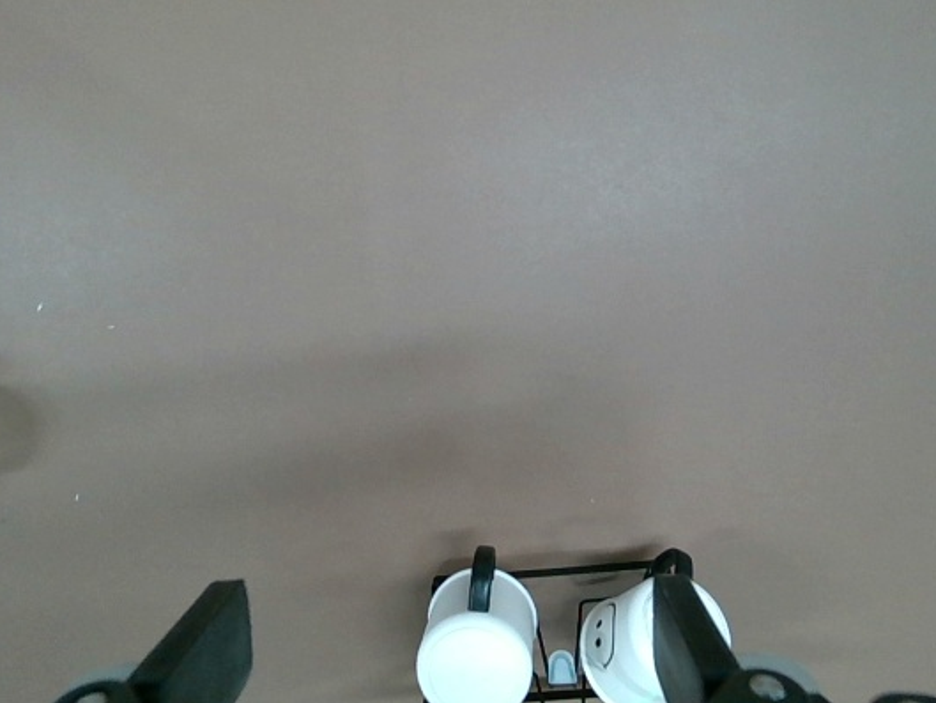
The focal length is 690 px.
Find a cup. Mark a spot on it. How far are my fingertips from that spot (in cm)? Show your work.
Where the fingertips would meet: pixel (453, 588), depth ≈ 16.4 cm
Cup: pixel (476, 650), depth ≈ 50.4 cm
Ahead = object depth − fingertip depth = 50.4 − 16.4 = 34.0 cm
Right of the fingertips ≈ -0.5 cm
Down from the fingertips ≈ 17.0 cm
Straight-line distance = √(ahead² + right² + down²) = √(34.0² + (-0.5)² + 17.0²) = 38.0 cm
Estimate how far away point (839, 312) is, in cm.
60.7
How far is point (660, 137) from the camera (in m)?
0.591
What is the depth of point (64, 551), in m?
0.670
